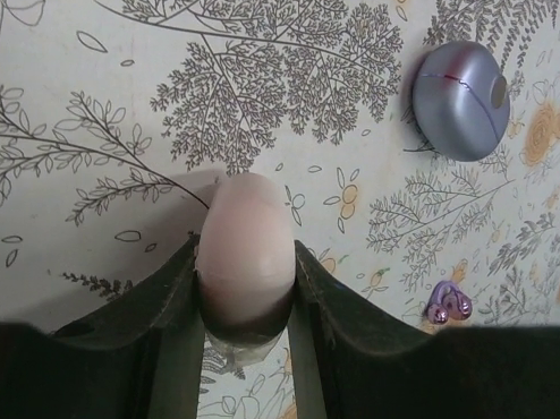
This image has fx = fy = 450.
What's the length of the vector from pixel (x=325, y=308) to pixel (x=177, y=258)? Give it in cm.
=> I'd say 4.7 cm.
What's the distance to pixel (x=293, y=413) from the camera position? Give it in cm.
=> Approximately 22.6 cm.
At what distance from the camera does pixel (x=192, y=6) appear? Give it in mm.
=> 132 mm.
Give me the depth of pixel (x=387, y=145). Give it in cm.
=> It's 21.3 cm away.
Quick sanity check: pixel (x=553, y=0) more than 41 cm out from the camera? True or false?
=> false
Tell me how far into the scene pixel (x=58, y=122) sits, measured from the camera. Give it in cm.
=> Looks like 11.7 cm.
